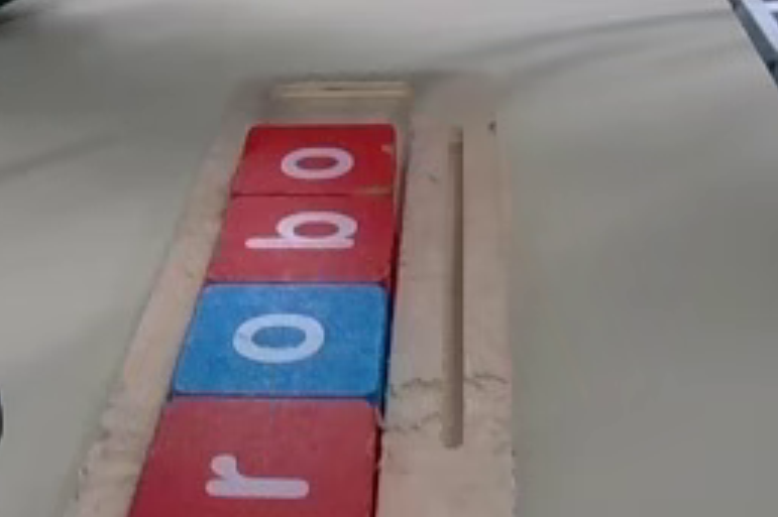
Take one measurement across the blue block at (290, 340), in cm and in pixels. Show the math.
Real size ≈ 3.0 cm
Edge pixels: (190, 337), (387, 343)
Size in the image = sqrt((387 - 190)^2 + (343 - 337)^2) = 197 px
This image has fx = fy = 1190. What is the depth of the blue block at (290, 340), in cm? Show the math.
Distance from the camera = focal length * real size / size in the image = 1190 * 3.0 / 197 = 18.1 cm
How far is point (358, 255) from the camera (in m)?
0.20
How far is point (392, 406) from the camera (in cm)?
16.9
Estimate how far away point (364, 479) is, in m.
0.15
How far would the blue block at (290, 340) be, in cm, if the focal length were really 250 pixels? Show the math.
Distance from the camera = focal length * real size / size in the image = 250 * 3.0 / 197 = 3.8 cm
